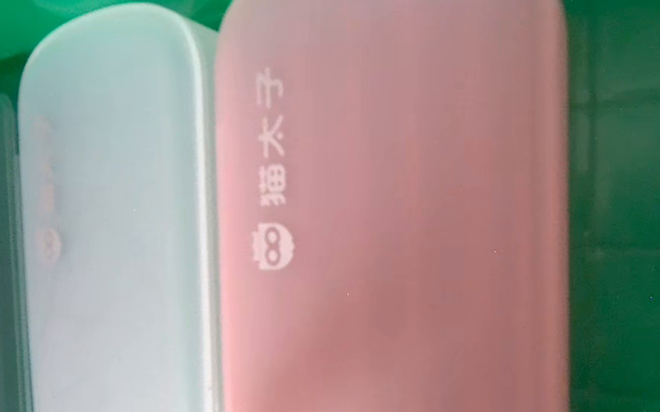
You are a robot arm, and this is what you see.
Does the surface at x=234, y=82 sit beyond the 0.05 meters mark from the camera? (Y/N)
Y.
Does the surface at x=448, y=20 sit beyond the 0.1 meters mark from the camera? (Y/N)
N.
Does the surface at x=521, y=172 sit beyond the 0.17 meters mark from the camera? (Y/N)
N.
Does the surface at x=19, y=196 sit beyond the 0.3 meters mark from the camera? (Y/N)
N.
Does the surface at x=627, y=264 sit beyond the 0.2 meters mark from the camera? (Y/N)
N.
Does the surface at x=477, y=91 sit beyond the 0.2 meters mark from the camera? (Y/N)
N.
